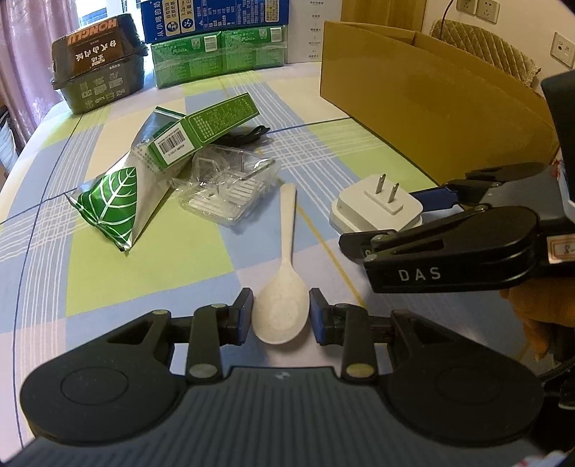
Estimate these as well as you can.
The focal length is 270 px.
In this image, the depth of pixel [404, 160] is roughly 288 millimeters.
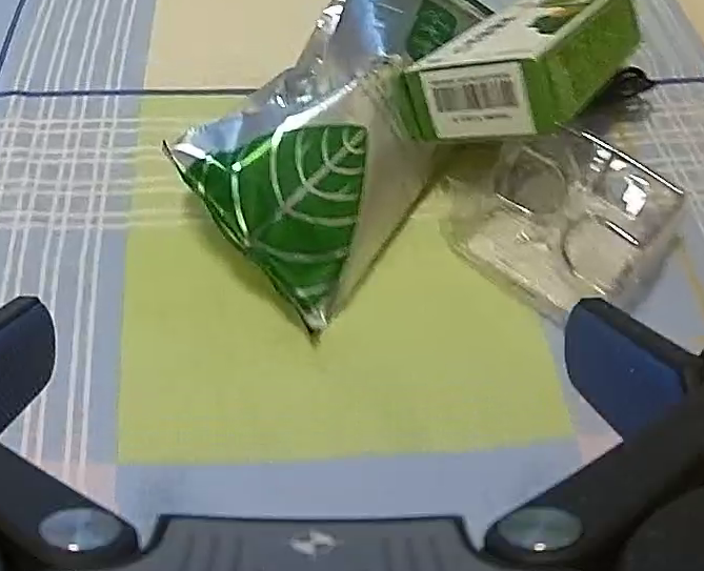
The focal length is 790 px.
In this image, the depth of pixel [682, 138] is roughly 344 millimeters.
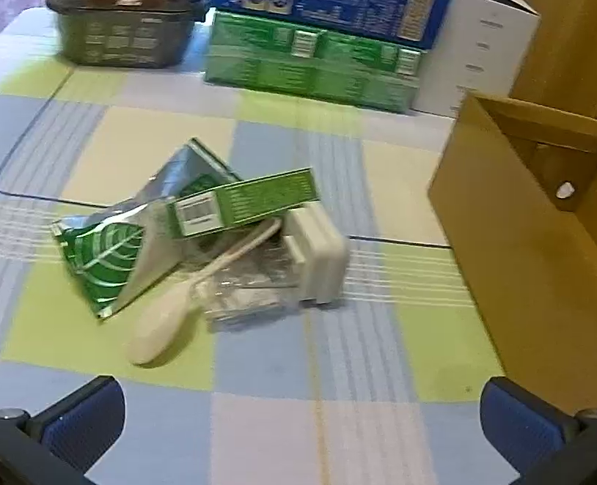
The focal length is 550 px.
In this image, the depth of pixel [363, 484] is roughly 317 millimeters.
